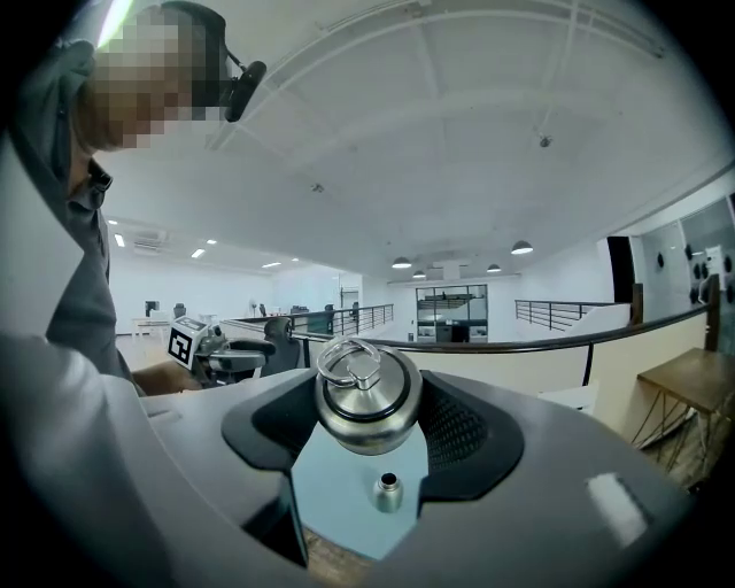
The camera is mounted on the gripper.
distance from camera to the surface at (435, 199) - 140.5 inches
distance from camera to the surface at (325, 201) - 141.7 inches
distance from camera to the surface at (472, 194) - 128.0 inches
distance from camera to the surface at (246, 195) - 87.4 inches
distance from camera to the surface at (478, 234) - 191.5 inches
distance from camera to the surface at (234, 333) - 69.9 inches
